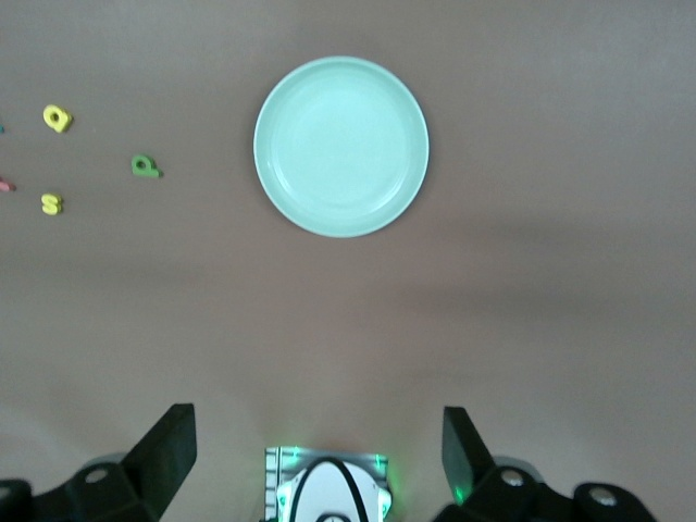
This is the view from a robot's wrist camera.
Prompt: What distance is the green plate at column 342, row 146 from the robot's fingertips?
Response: About 38.1 cm.

